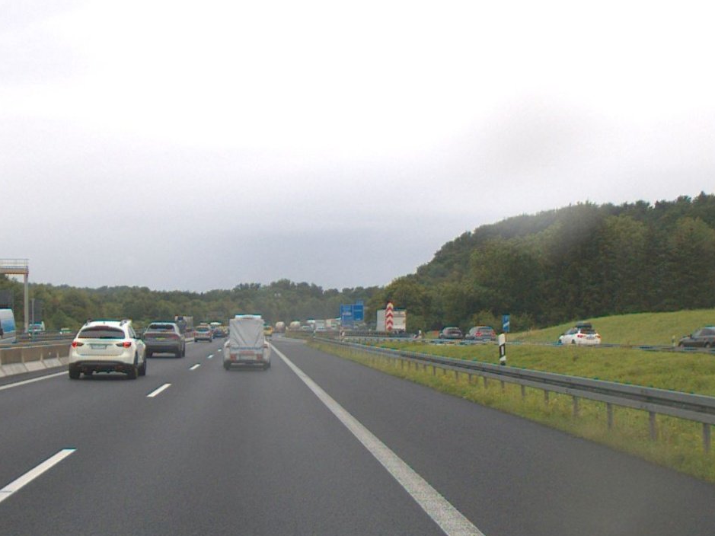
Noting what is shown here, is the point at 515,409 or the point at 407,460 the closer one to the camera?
the point at 407,460

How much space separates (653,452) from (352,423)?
5.81 m

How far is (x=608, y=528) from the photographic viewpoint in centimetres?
970

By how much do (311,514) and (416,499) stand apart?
3.62 ft

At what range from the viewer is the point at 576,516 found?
10.2 metres

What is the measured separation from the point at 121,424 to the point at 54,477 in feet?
21.7

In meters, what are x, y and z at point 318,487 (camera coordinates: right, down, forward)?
(-0.37, 2.01, 11.73)

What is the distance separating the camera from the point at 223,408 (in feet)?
76.3

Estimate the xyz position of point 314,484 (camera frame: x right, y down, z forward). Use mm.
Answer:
(-426, 2021, 11964)

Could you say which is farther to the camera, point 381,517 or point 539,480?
point 539,480

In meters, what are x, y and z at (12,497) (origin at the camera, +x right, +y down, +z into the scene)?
(-3.08, 1.95, 10.75)

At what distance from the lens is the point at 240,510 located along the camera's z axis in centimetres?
1014

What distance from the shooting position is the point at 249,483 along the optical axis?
1198cm

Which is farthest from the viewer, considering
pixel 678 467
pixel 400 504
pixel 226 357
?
pixel 226 357

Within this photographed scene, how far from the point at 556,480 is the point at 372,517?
10.2 feet

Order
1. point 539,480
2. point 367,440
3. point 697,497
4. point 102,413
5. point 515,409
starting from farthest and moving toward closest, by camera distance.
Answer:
point 515,409 → point 102,413 → point 367,440 → point 539,480 → point 697,497

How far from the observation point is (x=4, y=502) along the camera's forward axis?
10.5 m

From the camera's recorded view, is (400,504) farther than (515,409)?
No

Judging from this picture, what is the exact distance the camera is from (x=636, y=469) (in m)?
13.7

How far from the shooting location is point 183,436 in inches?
675

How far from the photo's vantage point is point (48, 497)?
35.3 feet

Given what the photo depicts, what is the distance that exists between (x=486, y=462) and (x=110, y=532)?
6261mm

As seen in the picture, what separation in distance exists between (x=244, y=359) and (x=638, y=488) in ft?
106
